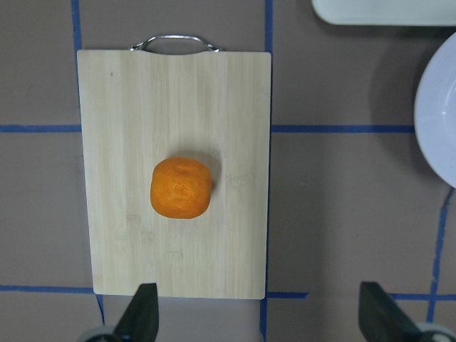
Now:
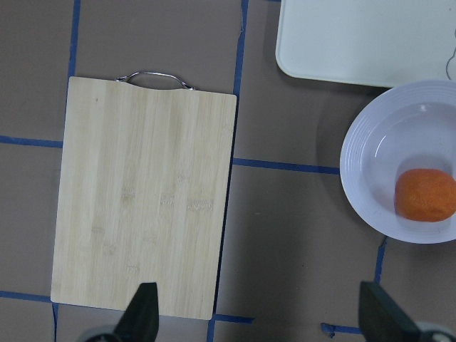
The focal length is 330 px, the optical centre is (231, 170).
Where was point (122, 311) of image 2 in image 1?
[168, 297]
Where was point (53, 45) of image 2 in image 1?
[53, 14]
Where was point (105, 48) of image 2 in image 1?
[112, 10]
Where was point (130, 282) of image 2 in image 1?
[174, 268]
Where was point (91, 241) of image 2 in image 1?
[128, 229]
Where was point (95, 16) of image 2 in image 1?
out of view
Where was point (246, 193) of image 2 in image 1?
[290, 163]
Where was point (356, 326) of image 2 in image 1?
[418, 292]
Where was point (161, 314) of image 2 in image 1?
[210, 297]
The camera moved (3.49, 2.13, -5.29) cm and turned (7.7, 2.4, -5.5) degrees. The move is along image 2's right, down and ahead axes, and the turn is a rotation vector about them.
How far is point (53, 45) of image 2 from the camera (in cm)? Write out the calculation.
Match in image 1: (53, 14)
Lens distortion: small
With the camera's turn undone = (53, 14) rotated by (-7.7, -2.4, 5.5) degrees = (59, 46)
Parallax in x = 59 - 53 = 6 px, too small to triangulate
Depth by eye: about 47.3 cm
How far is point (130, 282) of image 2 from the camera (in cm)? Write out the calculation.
Match in image 1: (174, 268)
Lens distortion: small
With the camera's turn undone = (174, 268) rotated by (-7.7, -2.4, 5.5) degrees = (144, 313)
Parallax in y = 313 - 282 = 31 px
Pixels from centre = 313 - 170 = 143 px
Depth = (focal length * move down - pixels from centre * move ahead) / parallax = (330 * 2.13 - 143 * (-5.29)) / 31 = (702.9 - (-756.47)) / 31 = 1459.37 / 31 = 47.1 cm
